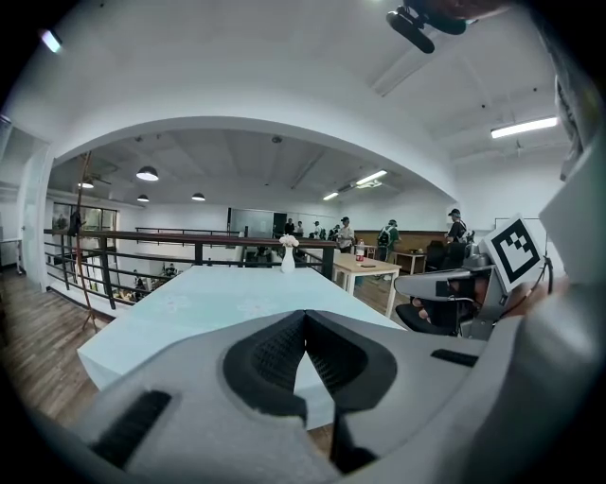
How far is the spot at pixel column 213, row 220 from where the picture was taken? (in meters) about 5.38 meters
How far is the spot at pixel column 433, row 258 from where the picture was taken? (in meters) about 2.97 meters
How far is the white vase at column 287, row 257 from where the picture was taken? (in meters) about 1.06 meters
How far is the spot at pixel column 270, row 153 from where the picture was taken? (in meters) about 4.01 meters
